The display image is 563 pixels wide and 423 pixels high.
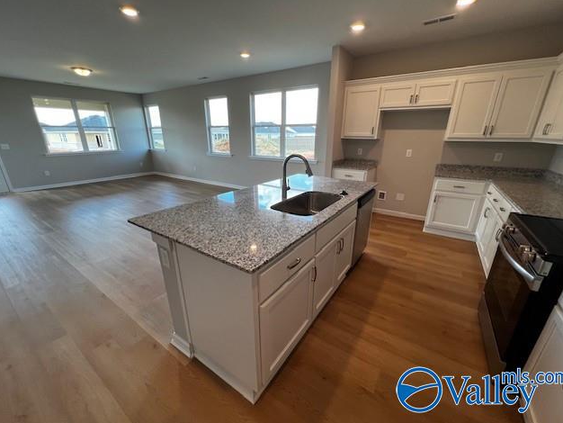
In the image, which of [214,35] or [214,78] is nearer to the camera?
[214,35]

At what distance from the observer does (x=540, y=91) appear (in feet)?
8.32

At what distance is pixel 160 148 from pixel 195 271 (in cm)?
788

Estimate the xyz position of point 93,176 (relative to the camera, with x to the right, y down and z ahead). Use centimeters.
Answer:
(-564, -104, 685)

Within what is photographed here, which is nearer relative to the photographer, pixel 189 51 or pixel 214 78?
pixel 189 51

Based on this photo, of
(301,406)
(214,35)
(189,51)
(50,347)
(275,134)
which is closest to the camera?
(301,406)

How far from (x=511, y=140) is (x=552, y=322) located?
2.73 m

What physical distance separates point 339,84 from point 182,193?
4.32 meters

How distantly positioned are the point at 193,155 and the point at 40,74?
337 centimetres

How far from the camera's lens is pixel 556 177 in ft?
8.58

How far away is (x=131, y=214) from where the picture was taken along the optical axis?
423 cm

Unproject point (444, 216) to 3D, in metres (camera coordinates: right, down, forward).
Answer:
(2.31, 0.07, 3.17)

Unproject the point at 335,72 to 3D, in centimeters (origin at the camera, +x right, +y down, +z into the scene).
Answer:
(81, -210, 343)

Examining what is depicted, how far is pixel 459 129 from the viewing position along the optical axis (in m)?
3.05

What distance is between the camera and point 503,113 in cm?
276

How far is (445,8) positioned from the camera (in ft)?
7.60

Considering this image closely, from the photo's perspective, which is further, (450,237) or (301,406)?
(450,237)

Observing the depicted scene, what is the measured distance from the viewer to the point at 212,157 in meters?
6.35

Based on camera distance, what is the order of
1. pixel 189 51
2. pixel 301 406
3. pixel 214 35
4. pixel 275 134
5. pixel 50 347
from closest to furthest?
pixel 301 406 < pixel 50 347 < pixel 214 35 < pixel 189 51 < pixel 275 134

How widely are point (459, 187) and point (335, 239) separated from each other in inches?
92.0

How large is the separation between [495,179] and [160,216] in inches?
146

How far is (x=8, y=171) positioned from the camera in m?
5.45

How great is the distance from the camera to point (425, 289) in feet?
7.18
